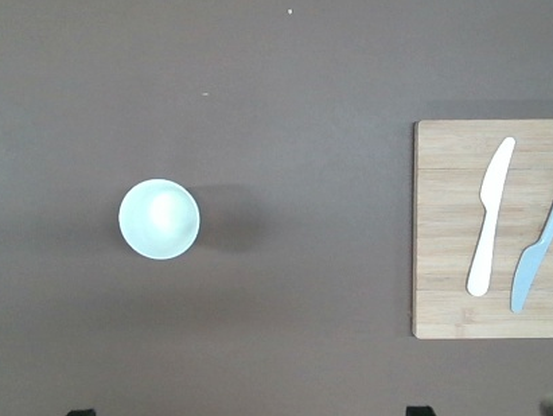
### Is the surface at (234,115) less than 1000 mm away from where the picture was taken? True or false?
true

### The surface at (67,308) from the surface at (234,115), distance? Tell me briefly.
286 mm or so.

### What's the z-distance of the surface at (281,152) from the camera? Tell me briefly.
About 570 mm.

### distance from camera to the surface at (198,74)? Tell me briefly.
It's about 569 mm away.

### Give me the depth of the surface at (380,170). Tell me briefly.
About 568 mm from the camera.

